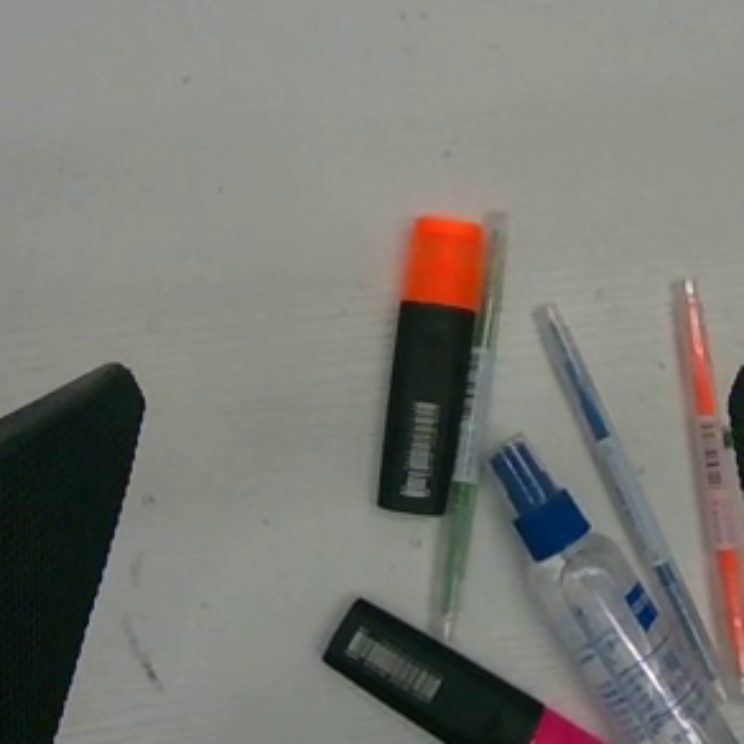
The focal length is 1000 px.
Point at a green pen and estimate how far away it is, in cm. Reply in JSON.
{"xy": [470, 452], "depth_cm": 34.7}
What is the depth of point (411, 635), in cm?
32.5
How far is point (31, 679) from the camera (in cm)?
11.5
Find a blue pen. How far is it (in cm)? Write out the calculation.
Position in the image: (610, 454)
Edges: (543, 305), (718, 693)
Span in the image = sqrt((718 - 543)**2 + (693 - 305)**2) = 426 px
Physical span ~ 14.9 cm
Distance = focal length * physical span / span in the image = 1000 * 14.9 / 426 = 35.0 cm
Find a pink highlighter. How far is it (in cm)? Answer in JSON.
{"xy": [419, 676], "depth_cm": 32.0}
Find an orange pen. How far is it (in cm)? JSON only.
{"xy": [719, 490], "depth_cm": 35.7}
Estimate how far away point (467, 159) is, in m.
0.38
